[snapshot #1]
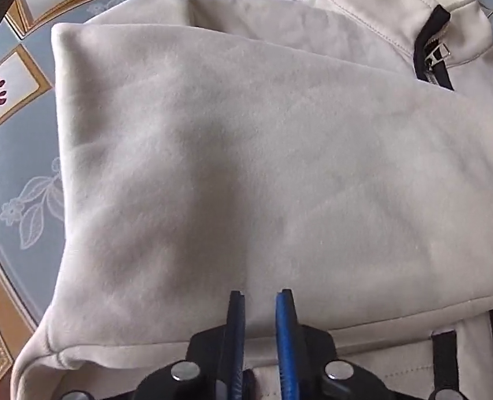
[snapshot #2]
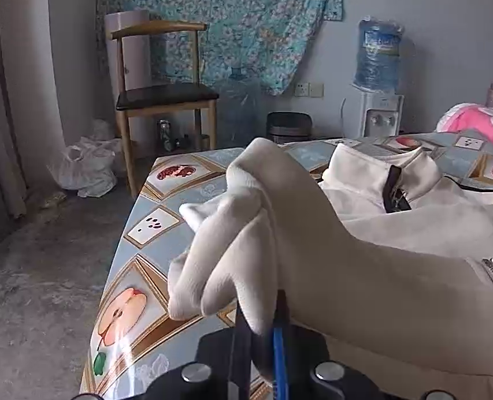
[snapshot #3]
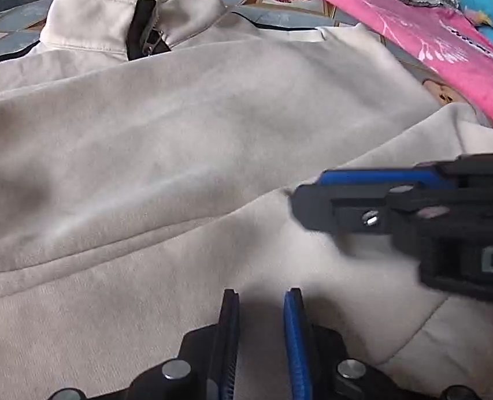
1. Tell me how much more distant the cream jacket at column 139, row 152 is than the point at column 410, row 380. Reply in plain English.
Relative to the camera, the cream jacket at column 139, row 152 is deeper than the point at column 410, row 380 by 7.1 centimeters.
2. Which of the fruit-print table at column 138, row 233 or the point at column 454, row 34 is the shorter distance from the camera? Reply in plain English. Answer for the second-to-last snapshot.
Weighing the fruit-print table at column 138, row 233 against the point at column 454, row 34 for camera distance, the nearer is the fruit-print table at column 138, row 233.
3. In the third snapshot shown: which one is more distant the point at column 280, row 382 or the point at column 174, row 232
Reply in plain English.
Looking at the point at column 280, row 382 and the point at column 174, row 232, the one further back is the point at column 174, row 232.
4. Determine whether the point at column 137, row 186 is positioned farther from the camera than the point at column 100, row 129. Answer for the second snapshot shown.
no
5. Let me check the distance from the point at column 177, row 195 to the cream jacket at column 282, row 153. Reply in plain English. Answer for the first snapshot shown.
The vector from the point at column 177, row 195 to the cream jacket at column 282, row 153 has a length of 6.2 centimeters.
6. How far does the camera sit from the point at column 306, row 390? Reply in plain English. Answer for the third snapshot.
From the lens, the point at column 306, row 390 is about 7.2 centimeters away.
